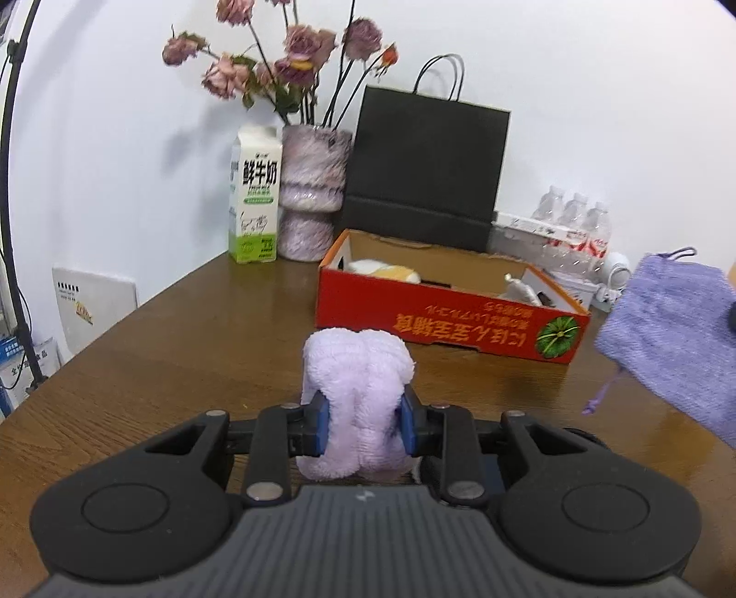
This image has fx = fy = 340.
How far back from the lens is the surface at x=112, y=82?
56.5 cm

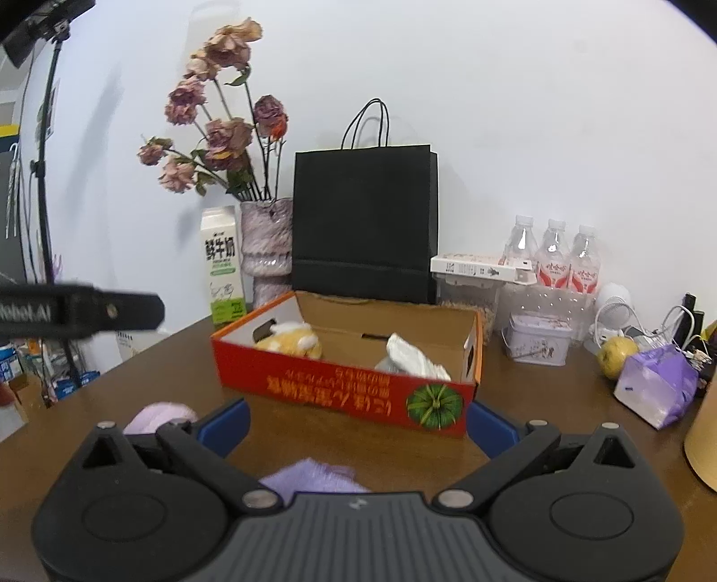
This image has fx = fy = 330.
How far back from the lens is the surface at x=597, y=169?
44.7 cm

